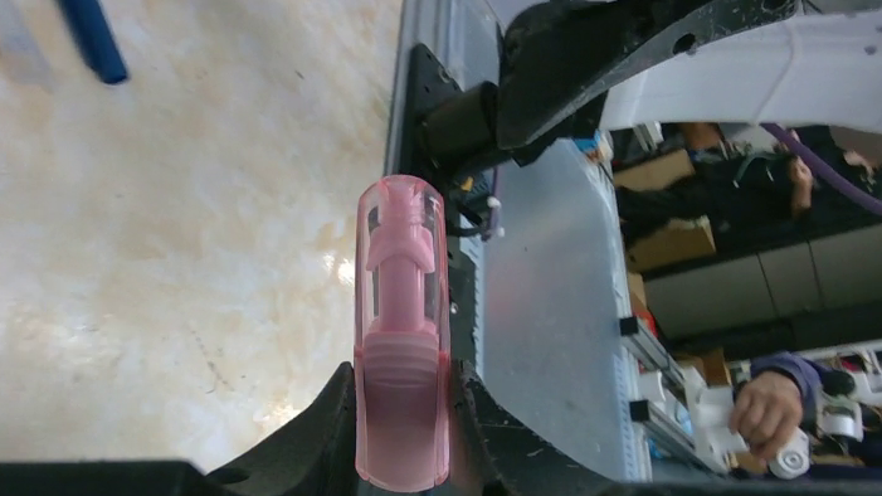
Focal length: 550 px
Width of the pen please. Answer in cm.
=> 2.3
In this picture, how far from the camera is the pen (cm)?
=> 13.4
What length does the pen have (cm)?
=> 7.7
